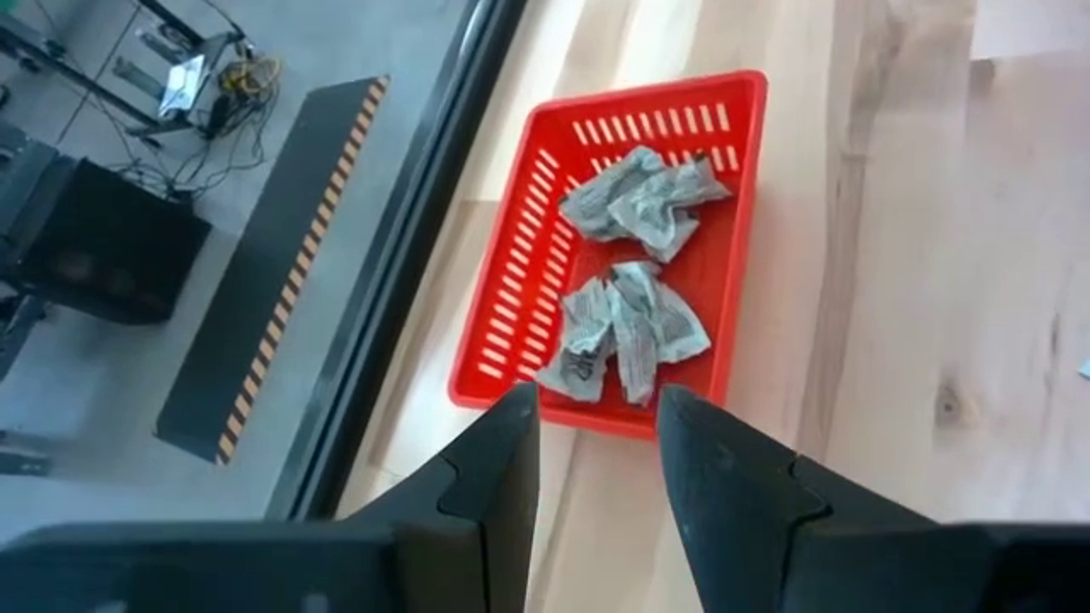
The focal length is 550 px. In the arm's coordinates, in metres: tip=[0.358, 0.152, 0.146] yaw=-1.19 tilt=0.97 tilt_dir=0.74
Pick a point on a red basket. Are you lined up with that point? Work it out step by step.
Red basket: pixel (690, 116)
Spot straight below the gripper: (739, 520)
Error right in the picture ≈ 0.017 m (measured in the arm's xy plane; from this camera angle, the point appears left of the landing spot)
Error up in the picture ≈ 0.161 m
Picture right, in the arm's axes = (cos(yaw), sin(yaw)) = (cos(-1.19), sin(-1.19)) = (0.372, -0.928)
Picture up, in the arm's axes = (-sin(yaw), cos(yaw)) = (0.928, 0.372)
Move = error right × picture right + error up × picture up = 0.017 × (0.372, -0.928) + 0.161 × (0.928, 0.372) = (0.156, 0.044) m
New position = tip + move = (0.358, 0.152) + (0.156, 0.044) = (0.514, 0.196) m
Length of the move = √(0.156² + 0.044²) = 0.162 m
Lined up (within 0.02 m)? 0.162 ≥ 0.02, so no
